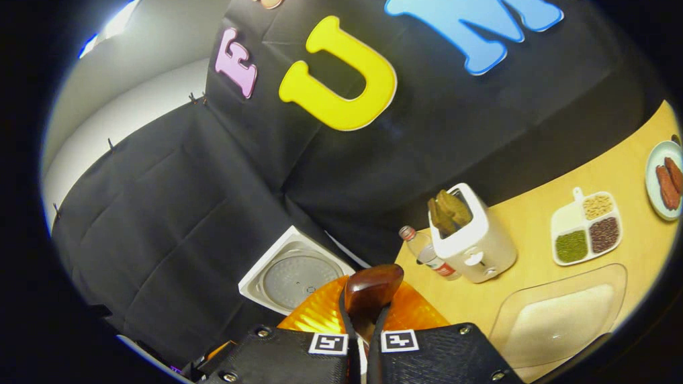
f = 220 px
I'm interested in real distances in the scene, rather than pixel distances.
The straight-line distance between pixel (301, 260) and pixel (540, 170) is 630 mm.
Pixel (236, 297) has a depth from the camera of 956 mm.
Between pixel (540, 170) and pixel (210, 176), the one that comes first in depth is pixel (540, 170).
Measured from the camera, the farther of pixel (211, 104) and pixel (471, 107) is pixel (211, 104).
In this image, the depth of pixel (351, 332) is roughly 73 mm.
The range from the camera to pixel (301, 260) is 463 mm.
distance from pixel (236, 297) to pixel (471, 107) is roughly 1362 mm
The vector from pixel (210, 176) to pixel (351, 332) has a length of 1033 mm.
